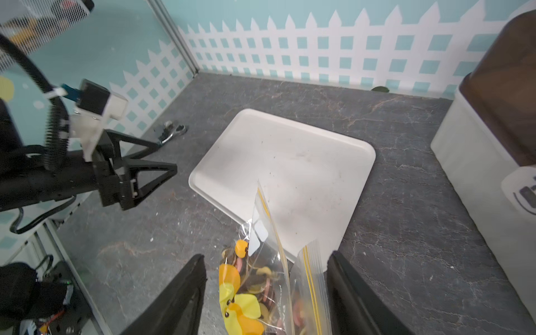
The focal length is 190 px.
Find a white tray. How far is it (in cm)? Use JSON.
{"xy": [310, 165], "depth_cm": 42.0}
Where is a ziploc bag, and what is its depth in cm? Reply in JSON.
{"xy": [255, 304], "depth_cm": 27.0}
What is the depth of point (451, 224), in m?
0.297
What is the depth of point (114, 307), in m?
0.387
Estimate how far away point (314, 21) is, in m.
0.484
